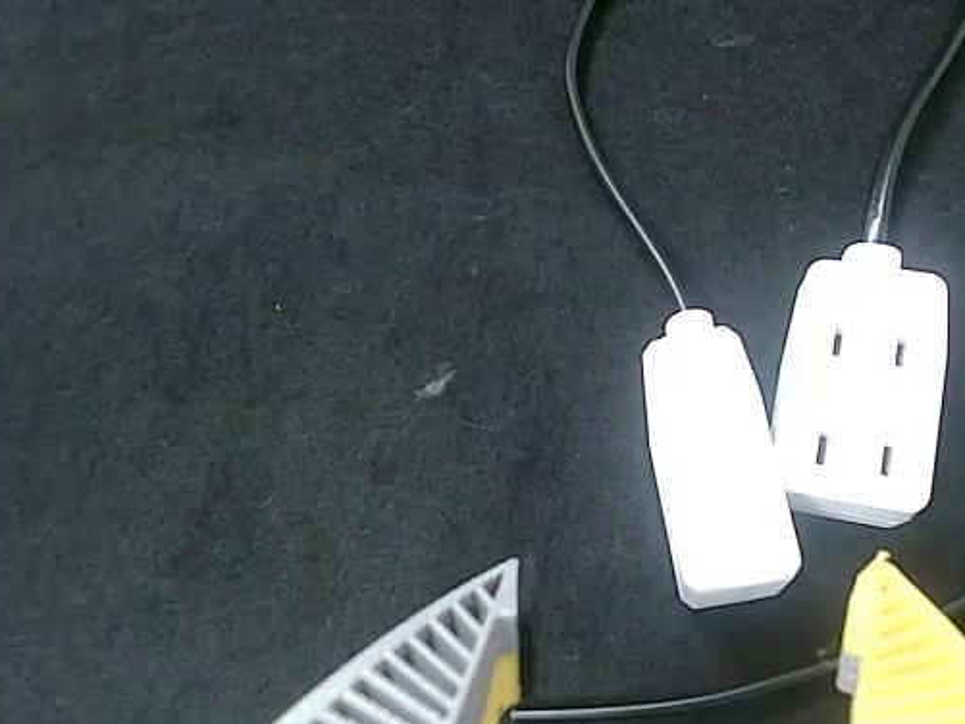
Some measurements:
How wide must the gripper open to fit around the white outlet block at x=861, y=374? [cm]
Close to 2.9 centimetres.
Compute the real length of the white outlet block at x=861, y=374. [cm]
Estimated 5.5 centimetres.
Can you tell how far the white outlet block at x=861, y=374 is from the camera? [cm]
About 16.0 centimetres from the camera.
